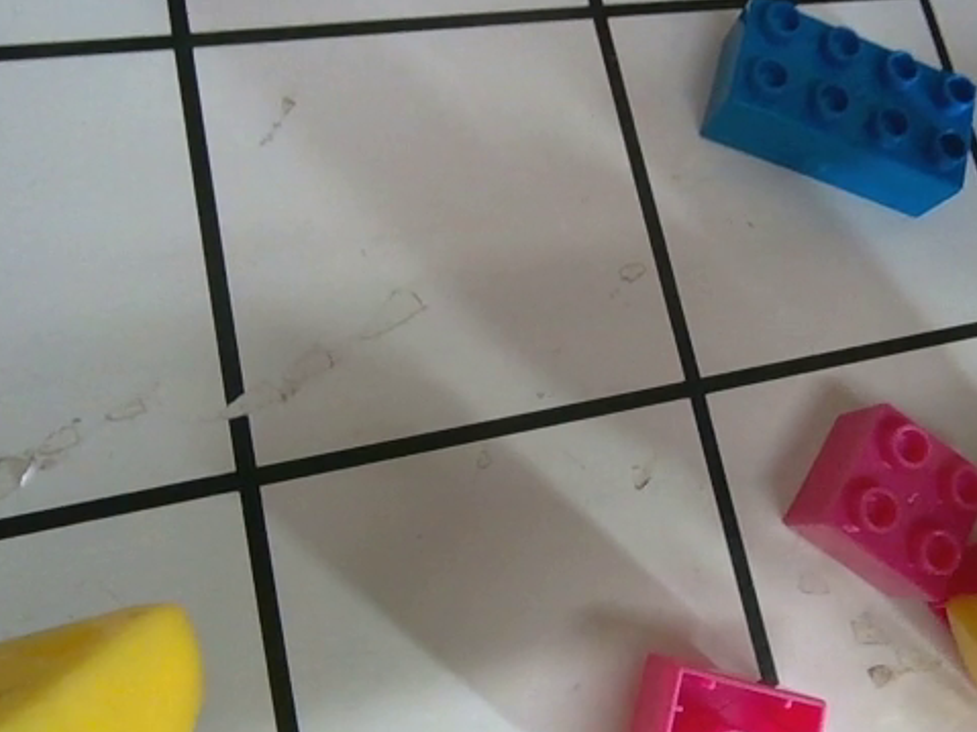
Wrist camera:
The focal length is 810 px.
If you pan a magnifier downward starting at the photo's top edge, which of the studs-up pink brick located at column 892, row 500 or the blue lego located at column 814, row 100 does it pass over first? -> the blue lego
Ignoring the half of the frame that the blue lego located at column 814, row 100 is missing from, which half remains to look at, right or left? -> right
